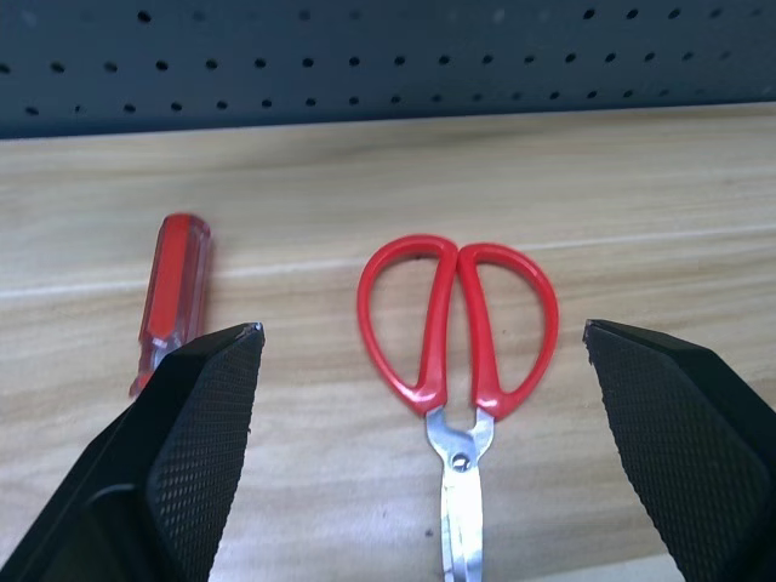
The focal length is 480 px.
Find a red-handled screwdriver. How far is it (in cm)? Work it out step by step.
Position in the image: (173, 320)
Edge pixels: (145, 302), (202, 313)
Apparent span = sqrt((202 - 145)^2 + (313 - 302)^2) = 58 px
Actual span ≈ 2.3 cm
Depth = focal length * actual span / apparent span = 480 * 2.3 / 58 = 19.0 cm
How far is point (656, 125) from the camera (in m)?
0.290
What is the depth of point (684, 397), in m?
0.071
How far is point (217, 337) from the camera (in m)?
0.090
